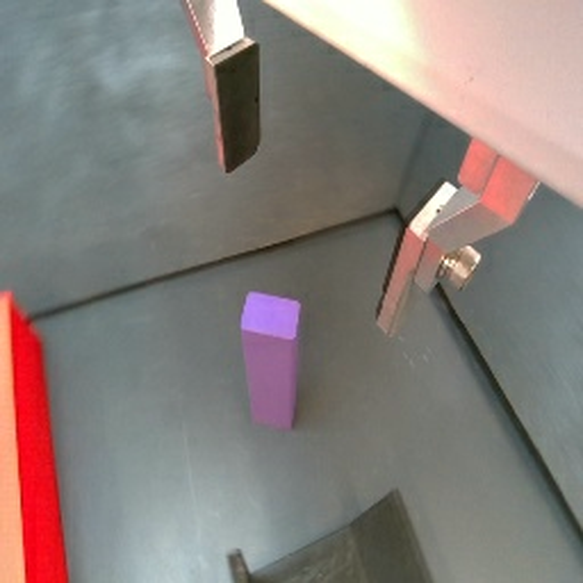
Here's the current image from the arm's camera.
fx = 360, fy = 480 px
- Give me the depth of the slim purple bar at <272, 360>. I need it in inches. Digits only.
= 8.6
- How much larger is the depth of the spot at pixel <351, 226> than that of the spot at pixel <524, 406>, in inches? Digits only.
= 4.5
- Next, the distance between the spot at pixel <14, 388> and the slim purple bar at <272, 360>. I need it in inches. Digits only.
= 7.2
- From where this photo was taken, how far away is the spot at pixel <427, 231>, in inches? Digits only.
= 4.0
